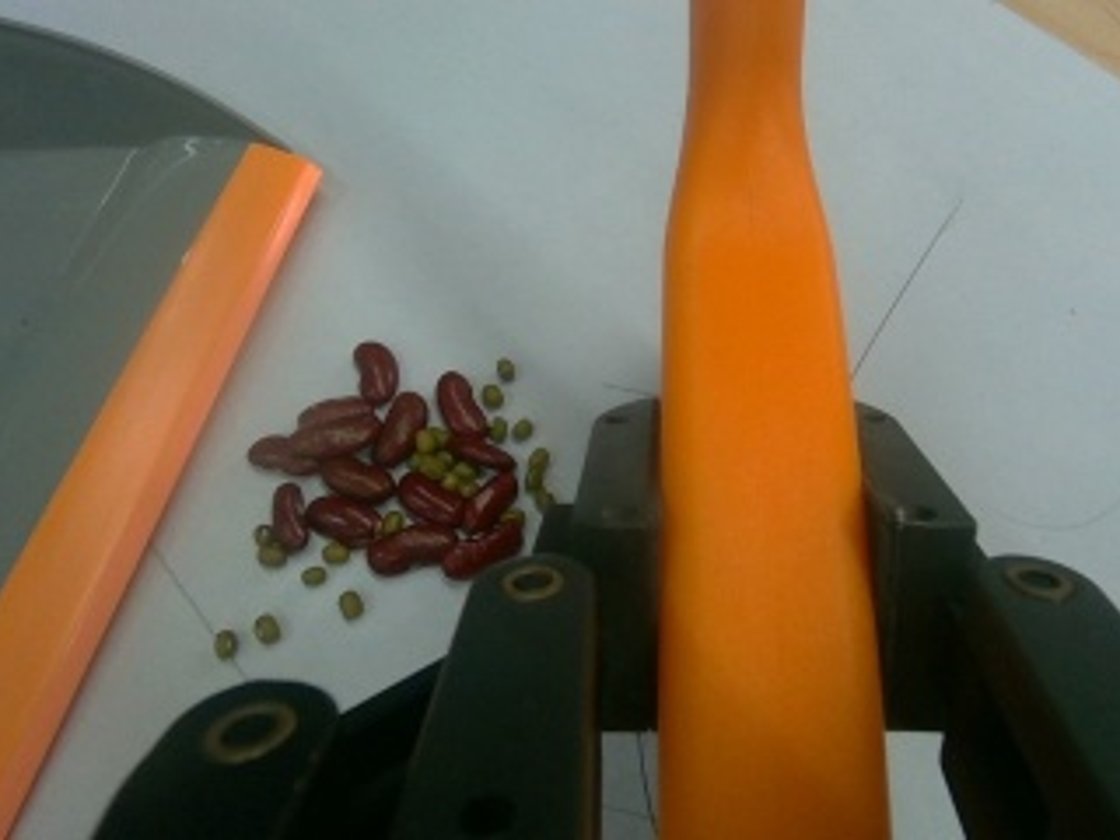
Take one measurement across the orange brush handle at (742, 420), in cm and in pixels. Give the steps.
Physical size: about 2.3 cm
Opposite edges: (661, 425), (853, 414)
Apparent size = sqrt((853 - 661)^2 + (425 - 414)^2) = 192 px
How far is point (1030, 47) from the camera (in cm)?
25.4
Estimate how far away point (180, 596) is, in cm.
14.5
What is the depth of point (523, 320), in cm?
18.2
